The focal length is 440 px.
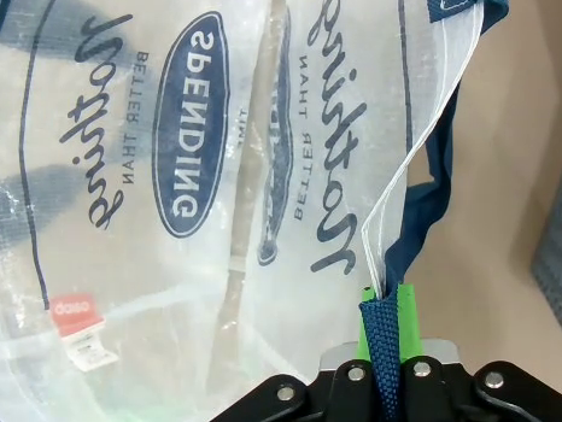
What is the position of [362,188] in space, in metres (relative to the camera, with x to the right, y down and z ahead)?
(0.027, -0.008, 0.146)

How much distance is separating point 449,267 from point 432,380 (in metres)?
0.25

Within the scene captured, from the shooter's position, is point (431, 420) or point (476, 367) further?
point (476, 367)

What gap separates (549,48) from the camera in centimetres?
28.0

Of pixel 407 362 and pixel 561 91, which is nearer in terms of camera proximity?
pixel 407 362

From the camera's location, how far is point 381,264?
0.13 m

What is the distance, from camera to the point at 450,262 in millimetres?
320

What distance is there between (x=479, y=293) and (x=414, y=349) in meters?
0.24

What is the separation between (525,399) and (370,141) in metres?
0.09

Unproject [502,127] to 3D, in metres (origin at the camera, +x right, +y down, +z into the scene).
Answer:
(0.166, -0.064, 0.299)

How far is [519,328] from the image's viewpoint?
1.020 feet

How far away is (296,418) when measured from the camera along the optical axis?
91 mm

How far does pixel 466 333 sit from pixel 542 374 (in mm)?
83

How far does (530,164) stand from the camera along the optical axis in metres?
0.30

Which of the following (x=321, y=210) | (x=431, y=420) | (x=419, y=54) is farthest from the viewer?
(x=321, y=210)

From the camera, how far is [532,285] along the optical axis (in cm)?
30.4

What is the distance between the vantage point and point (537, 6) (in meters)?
0.28
